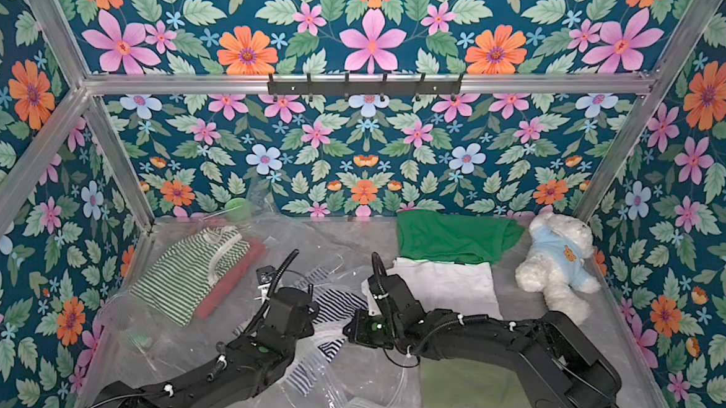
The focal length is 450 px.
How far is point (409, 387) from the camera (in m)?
0.917
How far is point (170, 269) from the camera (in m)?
1.063
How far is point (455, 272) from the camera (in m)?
1.087
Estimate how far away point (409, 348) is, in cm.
73.5
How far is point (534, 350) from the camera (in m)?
0.535
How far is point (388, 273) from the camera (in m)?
1.088
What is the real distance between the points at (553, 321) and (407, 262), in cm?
56.8
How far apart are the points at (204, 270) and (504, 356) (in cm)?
72.8
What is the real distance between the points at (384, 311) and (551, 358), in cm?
29.0
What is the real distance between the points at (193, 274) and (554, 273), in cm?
82.5
